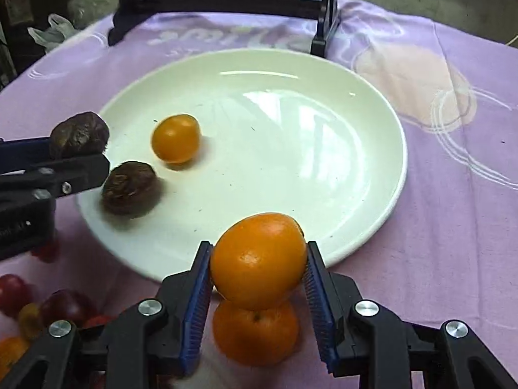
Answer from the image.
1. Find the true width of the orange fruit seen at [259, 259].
1.2 in
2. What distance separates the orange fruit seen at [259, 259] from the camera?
3.9 in
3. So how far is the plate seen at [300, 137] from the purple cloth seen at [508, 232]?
7.6 in
